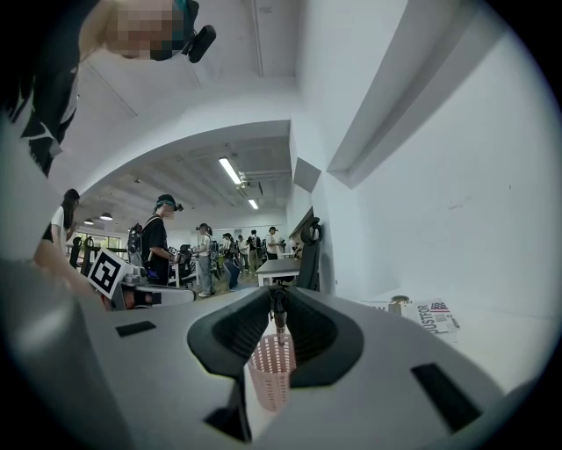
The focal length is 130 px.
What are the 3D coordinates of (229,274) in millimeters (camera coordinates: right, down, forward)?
(-772, 793, 1870)

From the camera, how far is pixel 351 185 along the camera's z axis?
828 mm

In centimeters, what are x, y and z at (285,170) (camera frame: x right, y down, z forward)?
(14.5, -136.3, 335.1)

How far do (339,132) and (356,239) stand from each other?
0.641 m

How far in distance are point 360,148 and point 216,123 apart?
1.372m

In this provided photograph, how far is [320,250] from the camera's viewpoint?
1.029 meters

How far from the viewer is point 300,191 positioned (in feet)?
7.101

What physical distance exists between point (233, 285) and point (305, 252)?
1.483m

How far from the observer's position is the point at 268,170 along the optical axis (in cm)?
354.3

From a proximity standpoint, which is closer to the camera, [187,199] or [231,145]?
[231,145]

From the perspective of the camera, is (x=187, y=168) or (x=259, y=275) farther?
(x=187, y=168)

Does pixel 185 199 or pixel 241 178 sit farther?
pixel 185 199

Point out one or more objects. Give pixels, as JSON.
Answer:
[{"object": "pen", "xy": [278, 319]}, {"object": "holder", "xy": [270, 377]}]

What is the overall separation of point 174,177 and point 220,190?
1.579 meters

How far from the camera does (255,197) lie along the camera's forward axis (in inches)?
177.48

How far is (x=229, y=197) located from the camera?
14.850 ft

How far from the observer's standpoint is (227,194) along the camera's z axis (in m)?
4.482

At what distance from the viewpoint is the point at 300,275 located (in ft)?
3.318
